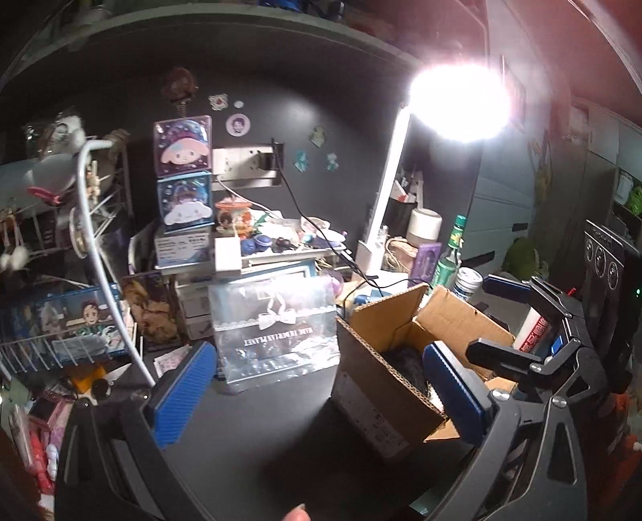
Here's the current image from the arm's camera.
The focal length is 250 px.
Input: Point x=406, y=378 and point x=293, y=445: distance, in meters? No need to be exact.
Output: Around 0.19 m, point to point.
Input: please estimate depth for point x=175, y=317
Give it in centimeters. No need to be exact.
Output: 38 cm.
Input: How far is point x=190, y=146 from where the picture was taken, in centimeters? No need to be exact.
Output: Around 28 cm.
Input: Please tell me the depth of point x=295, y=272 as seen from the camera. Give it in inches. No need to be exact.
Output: It's about 18 in away.
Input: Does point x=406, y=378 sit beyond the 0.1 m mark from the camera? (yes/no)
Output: Yes
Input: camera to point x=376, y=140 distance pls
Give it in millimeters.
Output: That's 585 mm.
